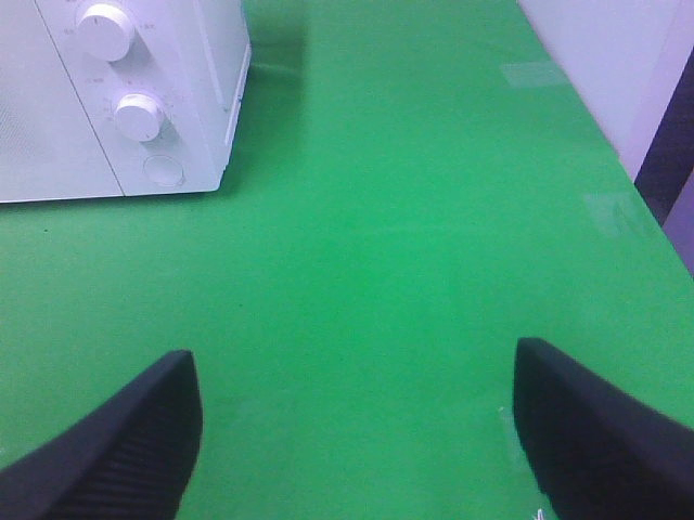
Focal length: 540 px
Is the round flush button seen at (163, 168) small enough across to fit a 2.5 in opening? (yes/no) Yes.
